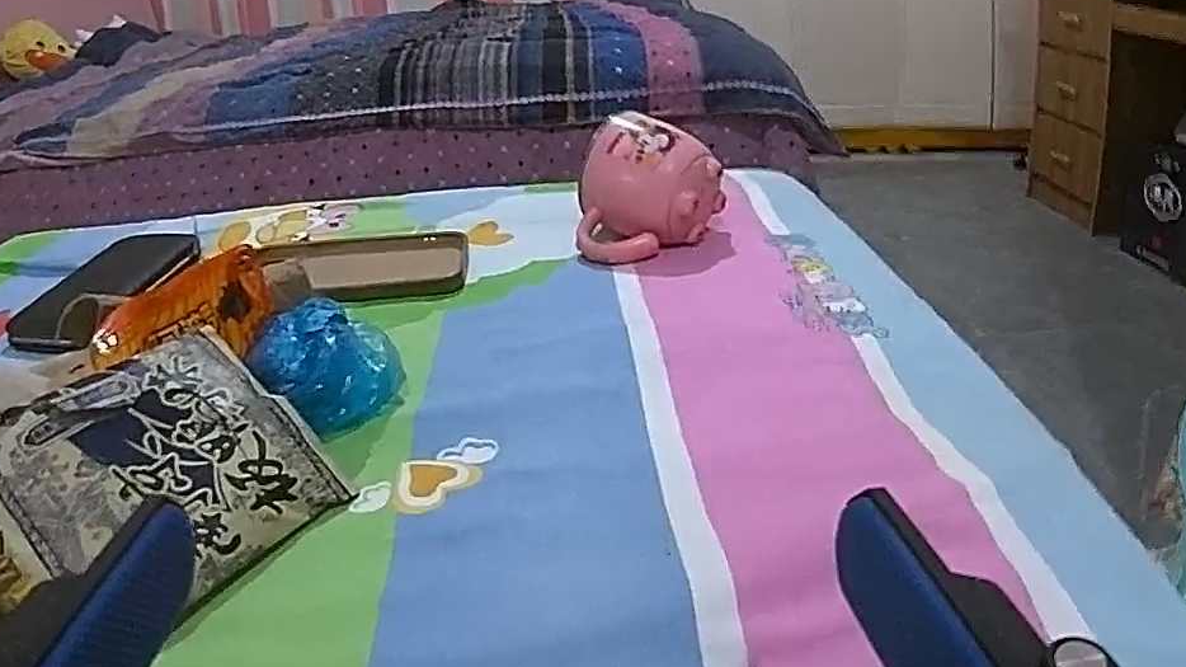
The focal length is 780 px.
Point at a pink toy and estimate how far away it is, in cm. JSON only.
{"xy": [652, 192], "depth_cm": 46.8}
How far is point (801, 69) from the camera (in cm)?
248.4
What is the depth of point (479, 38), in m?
1.359
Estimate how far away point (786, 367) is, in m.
0.337
